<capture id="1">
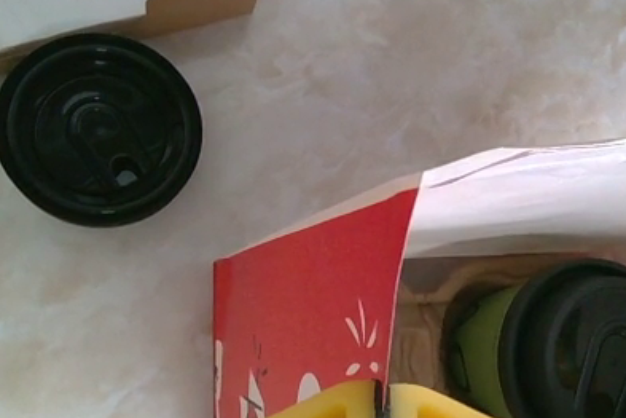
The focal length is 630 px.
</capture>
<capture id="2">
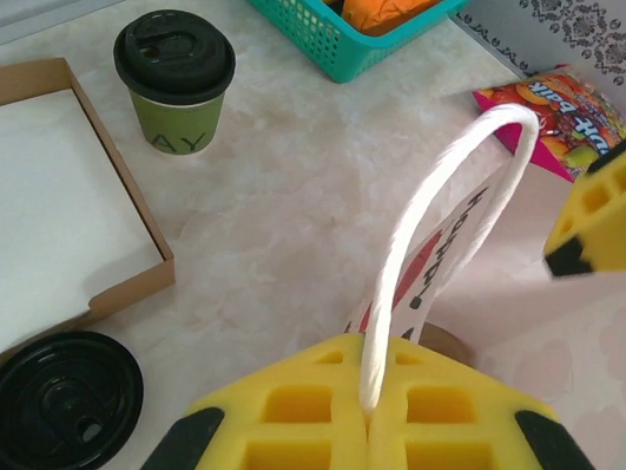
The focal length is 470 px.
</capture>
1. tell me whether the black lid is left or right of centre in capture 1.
left
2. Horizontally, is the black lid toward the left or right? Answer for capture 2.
left
